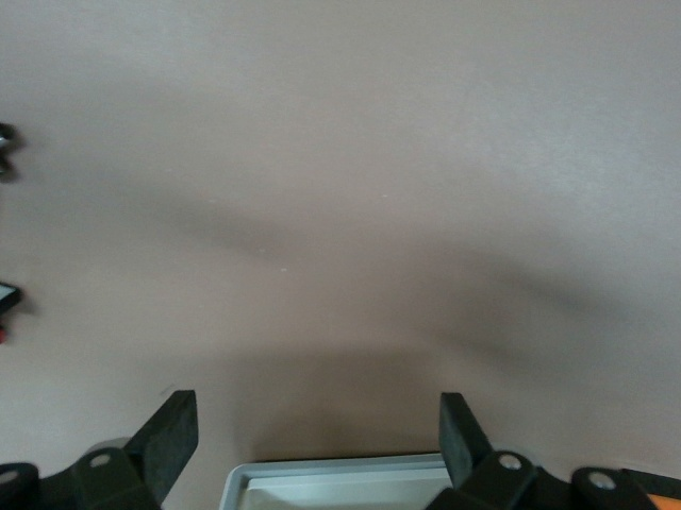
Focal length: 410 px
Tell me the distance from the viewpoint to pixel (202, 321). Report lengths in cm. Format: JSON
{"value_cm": 38.5}
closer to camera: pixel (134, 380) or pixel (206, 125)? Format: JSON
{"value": "pixel (206, 125)"}
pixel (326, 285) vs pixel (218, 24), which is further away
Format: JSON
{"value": "pixel (326, 285)"}
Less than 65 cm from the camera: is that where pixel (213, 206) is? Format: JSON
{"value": true}
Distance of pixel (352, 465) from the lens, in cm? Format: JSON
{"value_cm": 42.1}
